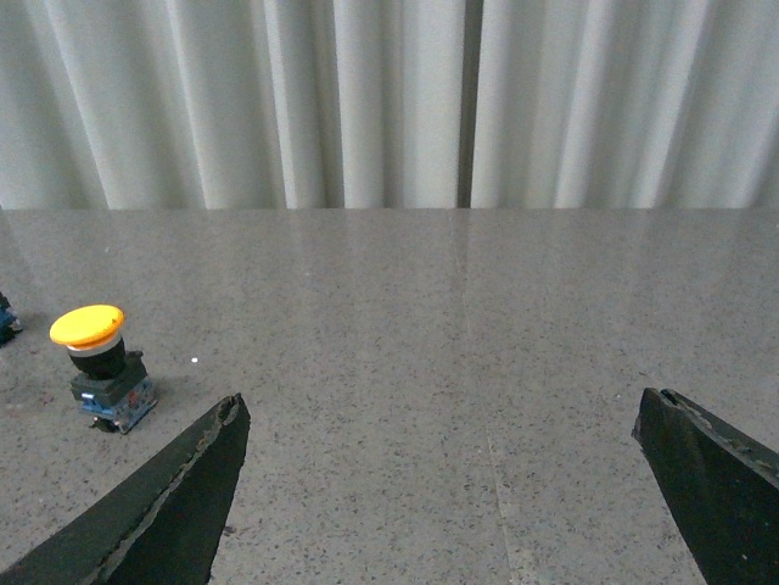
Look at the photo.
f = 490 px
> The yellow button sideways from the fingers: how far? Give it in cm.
left: 19.0
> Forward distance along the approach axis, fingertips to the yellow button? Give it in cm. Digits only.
16.6
